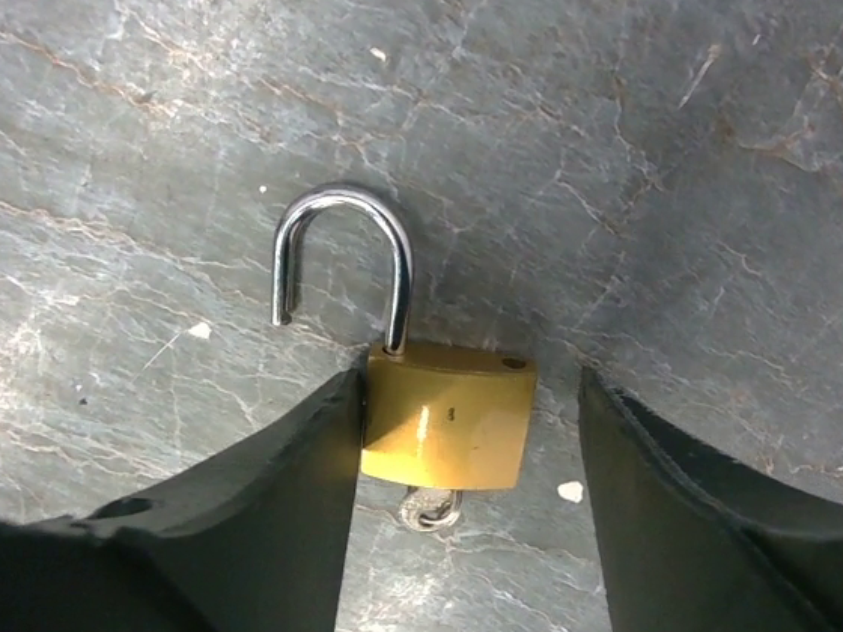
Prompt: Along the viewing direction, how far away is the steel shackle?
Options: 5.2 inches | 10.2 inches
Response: 5.2 inches

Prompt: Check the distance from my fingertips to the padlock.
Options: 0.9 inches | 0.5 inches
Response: 0.5 inches

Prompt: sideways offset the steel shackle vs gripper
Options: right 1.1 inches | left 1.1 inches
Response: left 1.1 inches

